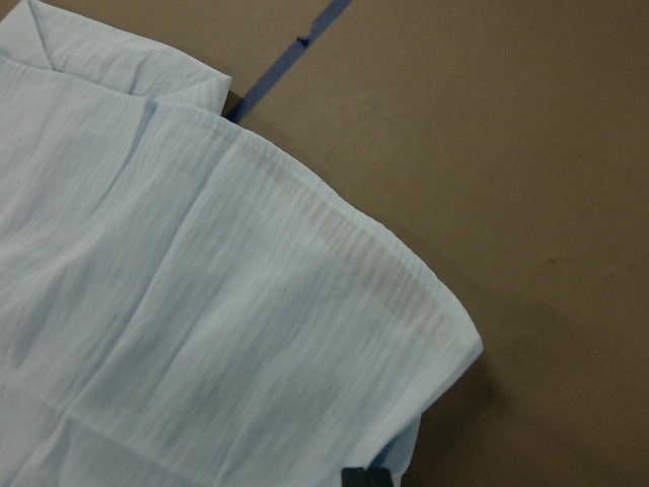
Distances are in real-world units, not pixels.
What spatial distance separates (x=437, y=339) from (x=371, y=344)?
26 mm

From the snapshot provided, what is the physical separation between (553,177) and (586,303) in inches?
2.05

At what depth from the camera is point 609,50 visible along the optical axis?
19.9 centimetres

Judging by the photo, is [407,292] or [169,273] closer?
[407,292]

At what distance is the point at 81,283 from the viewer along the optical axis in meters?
0.228

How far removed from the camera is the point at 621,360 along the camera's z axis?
0.163 meters

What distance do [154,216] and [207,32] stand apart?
0.119 m

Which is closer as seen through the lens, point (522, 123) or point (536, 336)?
point (536, 336)

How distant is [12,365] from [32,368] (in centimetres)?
1.4

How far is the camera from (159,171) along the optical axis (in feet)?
0.778

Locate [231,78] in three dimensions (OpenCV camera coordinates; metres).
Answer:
(-0.049, -0.086, 0.245)

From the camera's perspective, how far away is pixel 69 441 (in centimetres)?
20.7

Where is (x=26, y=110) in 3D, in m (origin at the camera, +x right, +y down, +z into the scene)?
(-0.186, -0.082, 0.291)

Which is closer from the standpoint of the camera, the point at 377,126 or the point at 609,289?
the point at 609,289

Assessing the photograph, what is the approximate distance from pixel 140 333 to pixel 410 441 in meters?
0.127

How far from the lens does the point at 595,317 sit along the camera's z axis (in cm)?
17.0

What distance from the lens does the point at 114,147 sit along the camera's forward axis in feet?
0.839

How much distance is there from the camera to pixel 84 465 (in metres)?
0.202

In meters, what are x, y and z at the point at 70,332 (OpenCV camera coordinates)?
(-0.121, 0.043, 0.223)

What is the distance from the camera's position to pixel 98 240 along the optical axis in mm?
232

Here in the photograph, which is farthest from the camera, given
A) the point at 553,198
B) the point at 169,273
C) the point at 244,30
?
the point at 244,30

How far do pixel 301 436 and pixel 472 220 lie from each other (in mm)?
110

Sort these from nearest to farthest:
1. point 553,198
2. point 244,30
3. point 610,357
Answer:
point 610,357
point 553,198
point 244,30
